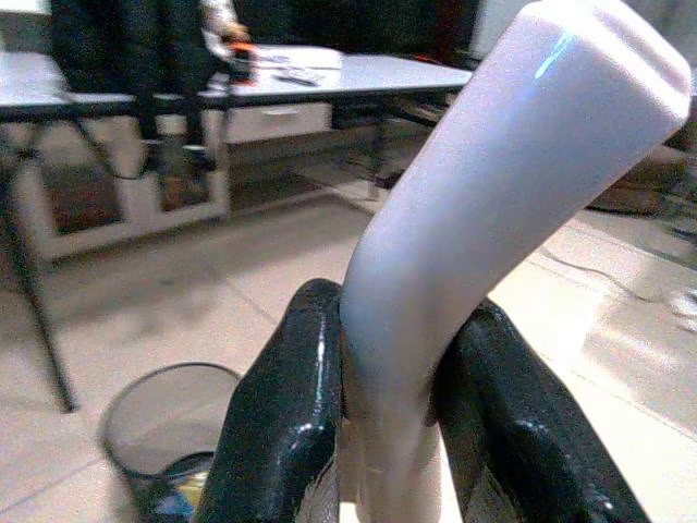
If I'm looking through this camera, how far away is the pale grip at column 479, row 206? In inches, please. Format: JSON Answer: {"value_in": 2.4}
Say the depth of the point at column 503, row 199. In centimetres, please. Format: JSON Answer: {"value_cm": 6.1}
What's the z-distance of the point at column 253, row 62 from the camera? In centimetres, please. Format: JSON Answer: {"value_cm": 94.2}
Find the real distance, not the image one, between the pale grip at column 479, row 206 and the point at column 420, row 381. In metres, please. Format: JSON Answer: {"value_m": 0.032}
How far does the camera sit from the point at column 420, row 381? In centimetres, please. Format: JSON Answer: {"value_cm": 7.5}
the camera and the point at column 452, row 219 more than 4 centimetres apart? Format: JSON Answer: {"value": true}
